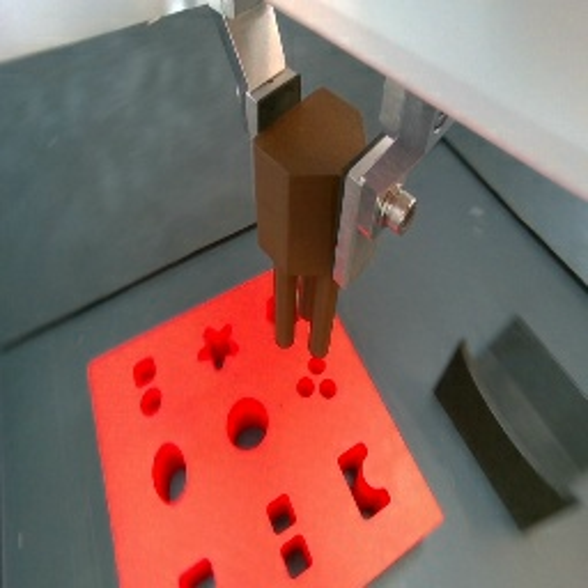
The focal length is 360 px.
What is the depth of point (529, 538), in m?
0.310
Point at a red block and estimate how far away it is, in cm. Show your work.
Position in the image: (230, 458)
Opposite edges: (113, 529), (378, 396)
Apparent size = sqrt((378 - 113)^2 + (529 - 396)^2) = 297 px
True size: about 22.6 cm
Depth = focal length * true size / apparent size = 360 * 22.6 / 297 = 27.4 cm
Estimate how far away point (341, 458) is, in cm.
29.8
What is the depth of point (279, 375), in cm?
32.7
